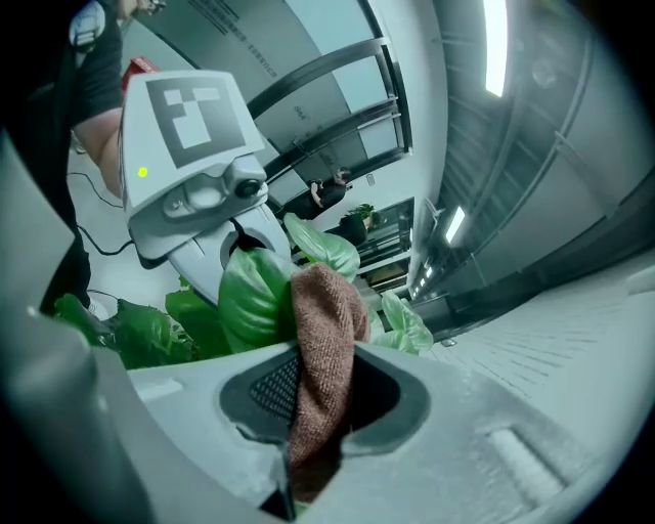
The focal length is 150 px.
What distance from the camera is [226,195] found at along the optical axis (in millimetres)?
82

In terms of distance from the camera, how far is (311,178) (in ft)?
7.57

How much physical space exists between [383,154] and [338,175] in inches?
31.84

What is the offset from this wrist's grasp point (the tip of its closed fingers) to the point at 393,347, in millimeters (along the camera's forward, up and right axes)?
(82, -63, 96)

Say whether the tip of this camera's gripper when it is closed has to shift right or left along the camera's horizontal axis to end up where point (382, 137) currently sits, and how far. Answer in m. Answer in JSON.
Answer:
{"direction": "right", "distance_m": 0.786}

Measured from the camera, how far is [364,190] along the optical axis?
266.4 centimetres

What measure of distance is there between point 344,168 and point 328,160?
0.32 metres

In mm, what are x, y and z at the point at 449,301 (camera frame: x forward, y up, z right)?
(2647, -787, 2468)

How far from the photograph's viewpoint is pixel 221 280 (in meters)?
0.09

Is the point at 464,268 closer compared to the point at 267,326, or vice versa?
the point at 267,326

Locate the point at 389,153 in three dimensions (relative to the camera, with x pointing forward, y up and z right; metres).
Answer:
(2.071, 1.756, 0.962)

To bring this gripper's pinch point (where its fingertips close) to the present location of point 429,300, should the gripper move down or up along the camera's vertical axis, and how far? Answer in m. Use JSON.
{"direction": "down", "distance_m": 0.716}

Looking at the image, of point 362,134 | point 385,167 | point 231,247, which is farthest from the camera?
point 385,167

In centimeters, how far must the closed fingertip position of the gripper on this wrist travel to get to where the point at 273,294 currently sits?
4.5

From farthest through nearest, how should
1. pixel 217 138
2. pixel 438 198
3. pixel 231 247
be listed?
pixel 438 198 > pixel 231 247 > pixel 217 138

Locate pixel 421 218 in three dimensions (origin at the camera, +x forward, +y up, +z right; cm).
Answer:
(365.1, 117.5, 242.9)

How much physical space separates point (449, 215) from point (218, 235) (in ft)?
13.07

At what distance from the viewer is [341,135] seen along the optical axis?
5.726 feet

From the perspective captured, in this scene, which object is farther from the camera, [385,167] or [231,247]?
[385,167]

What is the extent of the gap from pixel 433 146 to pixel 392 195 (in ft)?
3.93

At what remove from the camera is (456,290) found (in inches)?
114.90

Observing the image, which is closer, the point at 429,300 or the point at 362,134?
the point at 362,134

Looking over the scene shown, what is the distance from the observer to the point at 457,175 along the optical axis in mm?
2021

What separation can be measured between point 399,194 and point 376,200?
524 mm

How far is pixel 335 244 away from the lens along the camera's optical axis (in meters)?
0.21

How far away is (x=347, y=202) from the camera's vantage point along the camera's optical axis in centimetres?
284.8
